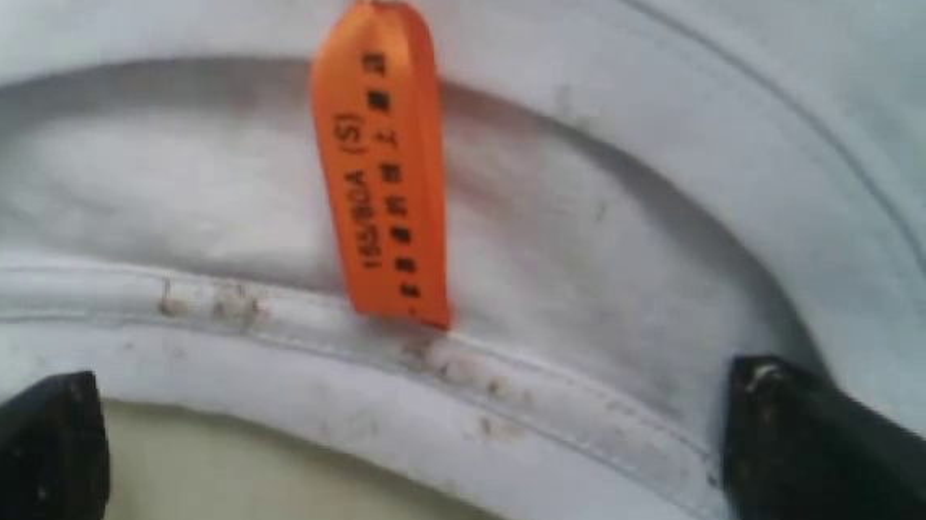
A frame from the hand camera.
1. How far are the tips of the gripper jaws from the fabric at pixel (679,47)?
Something like 65 millimeters.
